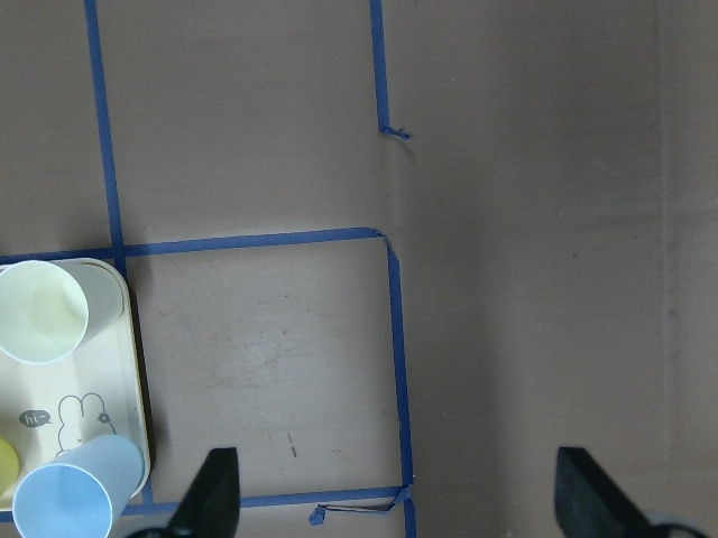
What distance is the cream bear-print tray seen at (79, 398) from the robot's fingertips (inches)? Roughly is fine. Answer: roughly 16 inches
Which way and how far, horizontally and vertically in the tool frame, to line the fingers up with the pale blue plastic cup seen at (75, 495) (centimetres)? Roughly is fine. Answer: left by 26 centimetres, then down by 17 centimetres
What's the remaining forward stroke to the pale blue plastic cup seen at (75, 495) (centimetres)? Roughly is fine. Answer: roughly 27 centimetres
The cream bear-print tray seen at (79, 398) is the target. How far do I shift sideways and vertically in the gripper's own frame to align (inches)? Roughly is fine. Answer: left by 11 inches, then down by 4 inches
